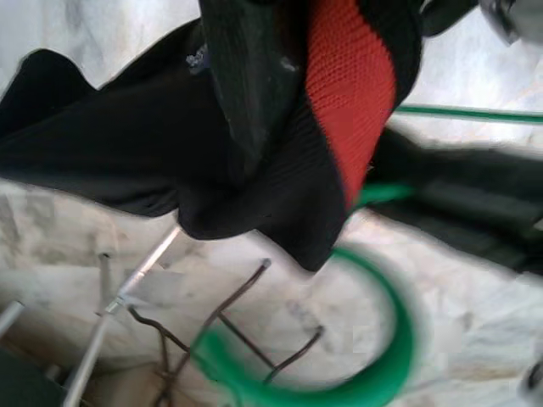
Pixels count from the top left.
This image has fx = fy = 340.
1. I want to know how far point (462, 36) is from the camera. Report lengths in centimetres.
73.6 centimetres
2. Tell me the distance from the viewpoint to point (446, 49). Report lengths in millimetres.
753 millimetres
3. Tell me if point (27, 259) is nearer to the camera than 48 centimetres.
No
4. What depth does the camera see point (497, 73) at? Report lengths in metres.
0.770 metres
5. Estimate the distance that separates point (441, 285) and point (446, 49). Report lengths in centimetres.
76.8 centimetres
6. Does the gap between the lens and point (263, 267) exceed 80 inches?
No
